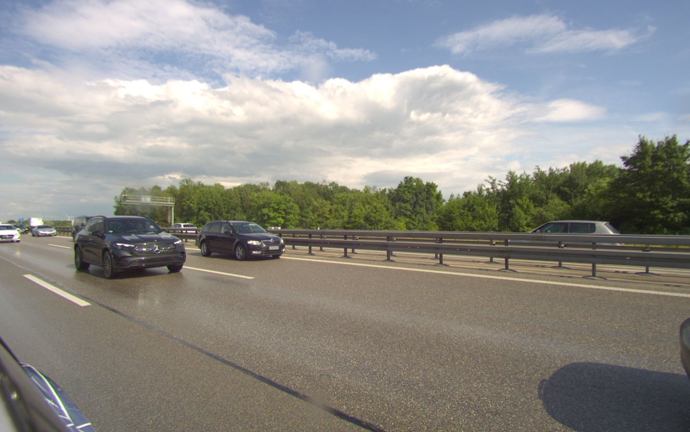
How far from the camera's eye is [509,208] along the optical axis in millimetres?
55285

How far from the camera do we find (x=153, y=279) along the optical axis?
942 centimetres

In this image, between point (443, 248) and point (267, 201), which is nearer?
point (443, 248)

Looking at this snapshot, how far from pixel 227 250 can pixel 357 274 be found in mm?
6249

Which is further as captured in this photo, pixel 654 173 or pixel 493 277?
pixel 654 173

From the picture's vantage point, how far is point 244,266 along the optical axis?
38.3 feet

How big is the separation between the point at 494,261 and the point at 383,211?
48725 mm

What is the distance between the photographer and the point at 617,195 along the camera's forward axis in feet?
94.9

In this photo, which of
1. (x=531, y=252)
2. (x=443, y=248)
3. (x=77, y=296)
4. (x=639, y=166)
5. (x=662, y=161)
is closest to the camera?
(x=77, y=296)

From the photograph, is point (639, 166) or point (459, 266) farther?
point (639, 166)

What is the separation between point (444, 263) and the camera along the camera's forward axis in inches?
451

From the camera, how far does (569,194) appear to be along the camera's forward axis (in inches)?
1986

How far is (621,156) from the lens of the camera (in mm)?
29419

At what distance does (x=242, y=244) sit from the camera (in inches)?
513

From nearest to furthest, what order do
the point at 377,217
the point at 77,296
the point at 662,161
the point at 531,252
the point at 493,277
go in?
1. the point at 77,296
2. the point at 493,277
3. the point at 531,252
4. the point at 662,161
5. the point at 377,217

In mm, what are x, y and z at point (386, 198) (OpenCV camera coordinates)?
(8287, -3409, 71414)

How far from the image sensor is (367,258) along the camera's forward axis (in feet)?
46.7

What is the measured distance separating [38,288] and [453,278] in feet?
32.0

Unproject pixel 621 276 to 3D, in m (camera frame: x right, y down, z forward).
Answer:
(7.03, 1.49, 9.25)

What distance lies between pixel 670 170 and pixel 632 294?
27640 millimetres

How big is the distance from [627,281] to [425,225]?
57.7 metres

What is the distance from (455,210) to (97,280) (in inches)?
2116

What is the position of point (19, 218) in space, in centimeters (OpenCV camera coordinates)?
(-6868, 60, 7477)
